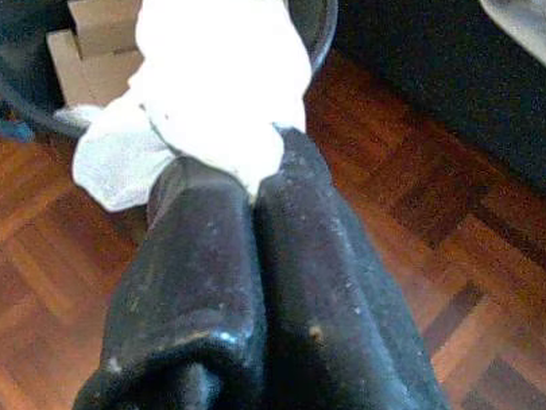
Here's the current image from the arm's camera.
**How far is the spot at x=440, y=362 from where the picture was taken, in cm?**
Roughly 64.9 cm from the viewpoint.

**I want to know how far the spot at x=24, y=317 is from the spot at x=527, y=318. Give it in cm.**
Around 61.1 cm.

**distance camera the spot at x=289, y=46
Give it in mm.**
The camera is 100 mm from the spot at x=289, y=46.

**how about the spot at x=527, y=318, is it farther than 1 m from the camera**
no

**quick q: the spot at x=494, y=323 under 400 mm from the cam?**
no

